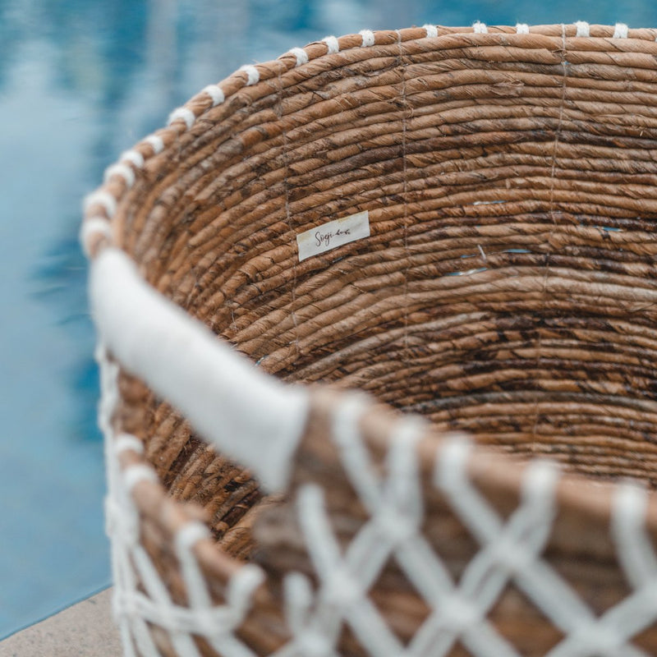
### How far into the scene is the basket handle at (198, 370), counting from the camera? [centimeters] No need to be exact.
49 centimeters

